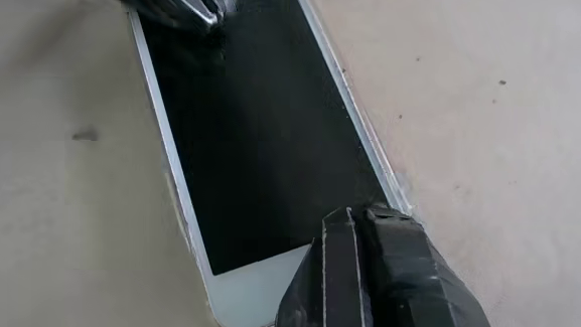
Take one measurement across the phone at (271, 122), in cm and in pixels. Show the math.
Physical size ≈ 5.7 cm
Edges: (168, 171), (347, 87)
Size in pixels = √((347 − 168)² + (171 − 87)²) = 198 px
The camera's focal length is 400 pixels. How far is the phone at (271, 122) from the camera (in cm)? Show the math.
Distance = focal length × physical size ÷ size in pixels = 400 × 5.7 ÷ 198 = 11.5 cm
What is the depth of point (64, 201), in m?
0.114
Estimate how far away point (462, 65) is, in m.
0.140
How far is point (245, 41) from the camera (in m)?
0.122
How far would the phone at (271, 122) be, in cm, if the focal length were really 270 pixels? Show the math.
Distance = focal length × physical size ÷ size in pixels = 270 × 5.7 ÷ 198 = 7.8 cm
